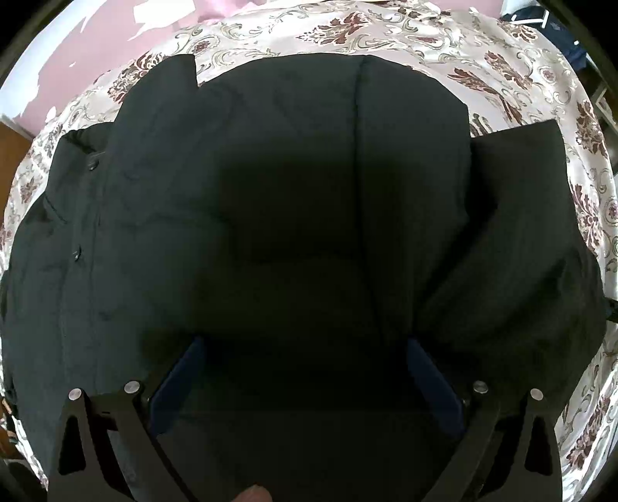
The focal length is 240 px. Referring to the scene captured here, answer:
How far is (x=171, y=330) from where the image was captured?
0.354 ft

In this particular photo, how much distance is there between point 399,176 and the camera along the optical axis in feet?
0.291

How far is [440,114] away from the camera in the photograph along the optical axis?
0.085m

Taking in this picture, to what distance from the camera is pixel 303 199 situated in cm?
10.0

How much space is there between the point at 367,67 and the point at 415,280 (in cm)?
11.2

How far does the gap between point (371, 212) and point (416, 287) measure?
0.037 m

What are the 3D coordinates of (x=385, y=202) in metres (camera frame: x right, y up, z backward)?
(0.033, 0.027, -0.091)

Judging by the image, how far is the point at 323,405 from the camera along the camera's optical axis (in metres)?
0.094

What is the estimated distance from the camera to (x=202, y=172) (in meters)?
0.103

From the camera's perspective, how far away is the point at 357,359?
99 mm

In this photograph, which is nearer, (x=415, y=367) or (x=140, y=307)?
(x=415, y=367)

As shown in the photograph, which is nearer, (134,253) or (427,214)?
(427,214)

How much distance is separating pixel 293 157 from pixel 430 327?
0.318 feet

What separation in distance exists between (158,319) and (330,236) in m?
0.098

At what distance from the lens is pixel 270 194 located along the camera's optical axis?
101 mm

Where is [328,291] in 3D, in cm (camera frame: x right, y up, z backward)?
(1.0, -1.0, -10.2)

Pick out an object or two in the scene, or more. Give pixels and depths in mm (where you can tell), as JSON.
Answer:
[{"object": "floral satin bedspread", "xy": [443, 43]}, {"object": "large black padded coat", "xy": [293, 216], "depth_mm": 101}]
